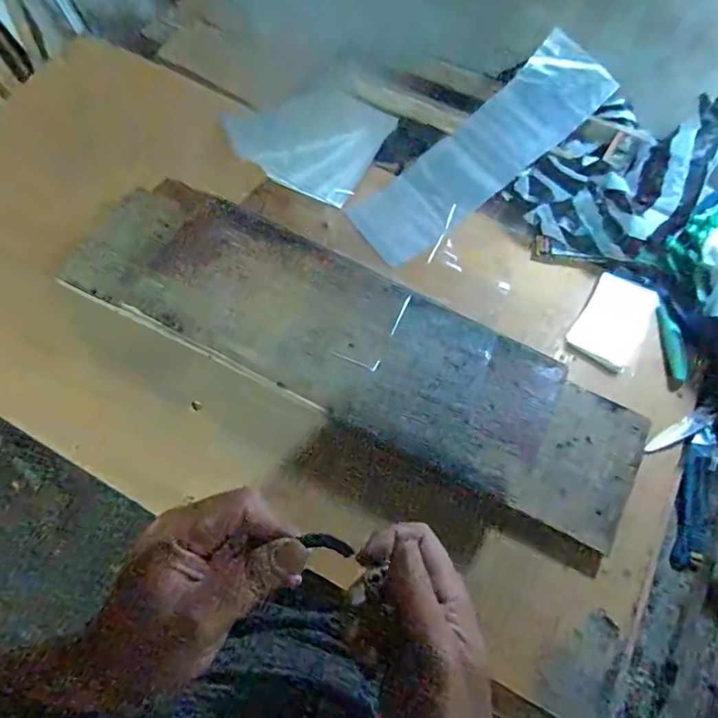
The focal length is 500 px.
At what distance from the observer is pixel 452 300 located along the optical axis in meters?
0.655

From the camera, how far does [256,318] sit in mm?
574

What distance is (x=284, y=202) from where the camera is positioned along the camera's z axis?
0.687 meters

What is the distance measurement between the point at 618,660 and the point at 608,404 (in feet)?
0.863

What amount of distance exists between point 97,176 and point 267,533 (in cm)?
72.2

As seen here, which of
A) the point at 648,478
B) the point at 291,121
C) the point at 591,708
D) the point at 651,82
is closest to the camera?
the point at 591,708

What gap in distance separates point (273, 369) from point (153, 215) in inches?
10.86

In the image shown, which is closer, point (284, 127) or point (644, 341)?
point (644, 341)

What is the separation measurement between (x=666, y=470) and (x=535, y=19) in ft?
1.926

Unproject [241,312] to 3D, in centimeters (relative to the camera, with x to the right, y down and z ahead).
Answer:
(-13.5, -5.3, 57.5)

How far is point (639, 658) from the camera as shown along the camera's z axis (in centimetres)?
51.2

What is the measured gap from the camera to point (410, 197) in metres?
0.696

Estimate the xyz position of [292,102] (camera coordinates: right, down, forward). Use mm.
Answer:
(-99, -382, 748)

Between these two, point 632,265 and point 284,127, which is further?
point 284,127

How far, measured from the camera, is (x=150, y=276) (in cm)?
58.8

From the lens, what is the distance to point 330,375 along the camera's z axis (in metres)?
0.553

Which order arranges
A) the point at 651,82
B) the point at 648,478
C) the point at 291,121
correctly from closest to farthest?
the point at 648,478
the point at 651,82
the point at 291,121

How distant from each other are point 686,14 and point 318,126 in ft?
1.518

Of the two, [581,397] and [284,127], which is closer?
[581,397]

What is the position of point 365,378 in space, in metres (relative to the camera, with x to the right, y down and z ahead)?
(0.007, 0.022, 0.552)

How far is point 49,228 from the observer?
0.767 m

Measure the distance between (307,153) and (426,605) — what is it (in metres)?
0.614

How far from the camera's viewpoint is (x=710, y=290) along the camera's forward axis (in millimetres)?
585
